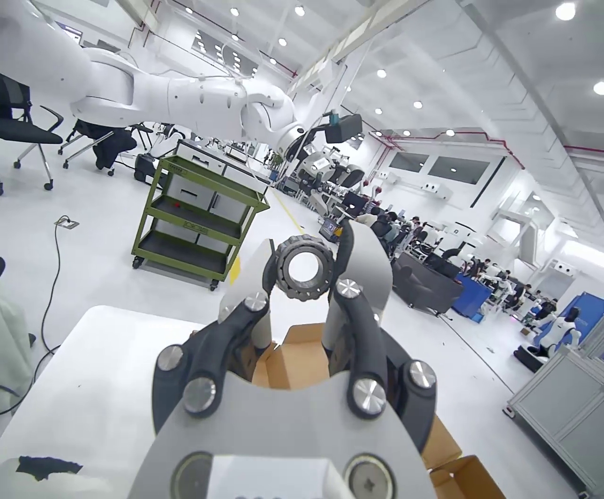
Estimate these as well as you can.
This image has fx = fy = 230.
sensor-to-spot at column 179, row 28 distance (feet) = 18.4
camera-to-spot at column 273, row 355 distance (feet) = 1.9
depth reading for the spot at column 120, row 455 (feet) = 1.0
